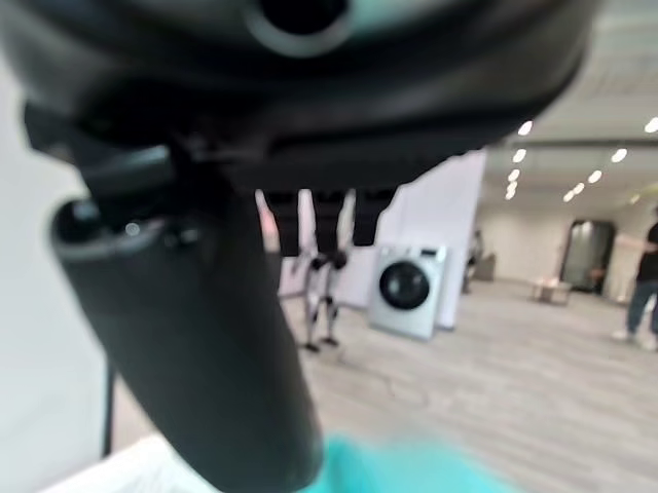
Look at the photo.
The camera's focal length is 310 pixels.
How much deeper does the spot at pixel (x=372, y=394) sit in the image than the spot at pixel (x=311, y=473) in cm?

by 125.7 centimetres

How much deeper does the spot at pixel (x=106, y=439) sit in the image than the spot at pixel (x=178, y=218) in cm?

by 20.1 centimetres

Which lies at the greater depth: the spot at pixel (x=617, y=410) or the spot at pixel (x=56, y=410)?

That's the spot at pixel (x=617, y=410).

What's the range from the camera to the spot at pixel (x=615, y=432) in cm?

The camera is 123.8 centimetres from the spot at pixel (x=615, y=432).

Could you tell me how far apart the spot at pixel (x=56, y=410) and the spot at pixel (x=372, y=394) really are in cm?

That's roughly 132.1 centimetres.

